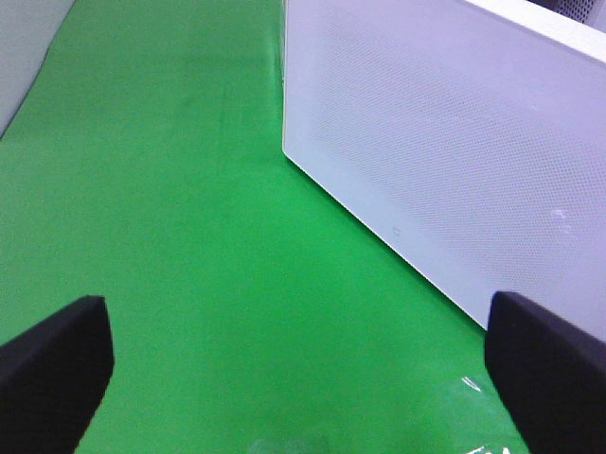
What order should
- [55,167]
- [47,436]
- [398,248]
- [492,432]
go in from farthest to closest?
[55,167] → [398,248] → [492,432] → [47,436]

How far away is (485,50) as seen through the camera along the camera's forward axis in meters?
0.280

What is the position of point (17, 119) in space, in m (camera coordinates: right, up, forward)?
(-0.353, 0.108, 0.587)

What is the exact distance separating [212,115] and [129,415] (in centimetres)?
37.1

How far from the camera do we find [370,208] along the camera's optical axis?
0.460m

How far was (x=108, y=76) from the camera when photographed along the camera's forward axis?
65.7 cm

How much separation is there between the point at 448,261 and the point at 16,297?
384 mm

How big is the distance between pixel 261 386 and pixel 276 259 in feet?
0.407

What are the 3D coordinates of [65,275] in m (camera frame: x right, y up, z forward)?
(-0.220, -0.065, 0.440)

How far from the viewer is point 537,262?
32.7 centimetres

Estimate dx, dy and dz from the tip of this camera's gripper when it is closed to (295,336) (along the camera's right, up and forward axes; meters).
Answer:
(-0.005, -0.082, 0.288)

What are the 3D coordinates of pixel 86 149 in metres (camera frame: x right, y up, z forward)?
(-0.253, 0.067, 0.556)

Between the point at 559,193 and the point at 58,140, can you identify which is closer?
the point at 559,193

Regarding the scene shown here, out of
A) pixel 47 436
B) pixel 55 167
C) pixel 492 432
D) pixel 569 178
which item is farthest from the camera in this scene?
pixel 55 167

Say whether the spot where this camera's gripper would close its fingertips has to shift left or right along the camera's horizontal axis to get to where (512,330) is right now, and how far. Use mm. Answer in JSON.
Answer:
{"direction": "right", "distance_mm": 49}

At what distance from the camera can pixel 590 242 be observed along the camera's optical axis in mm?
287

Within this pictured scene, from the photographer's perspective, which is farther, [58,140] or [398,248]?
[58,140]

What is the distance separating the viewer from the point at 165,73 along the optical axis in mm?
667

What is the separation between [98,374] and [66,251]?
1.278ft

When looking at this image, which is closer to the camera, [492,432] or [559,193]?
[559,193]

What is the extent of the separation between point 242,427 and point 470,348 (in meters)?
0.202

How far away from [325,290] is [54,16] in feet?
1.968

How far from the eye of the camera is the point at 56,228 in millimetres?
476

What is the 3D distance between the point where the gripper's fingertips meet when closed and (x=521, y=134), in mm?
228

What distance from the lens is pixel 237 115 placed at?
0.609 meters

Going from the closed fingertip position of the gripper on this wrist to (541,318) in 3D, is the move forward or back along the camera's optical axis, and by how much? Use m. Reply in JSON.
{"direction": "back", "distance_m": 0.019}

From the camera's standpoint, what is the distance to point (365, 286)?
445 mm
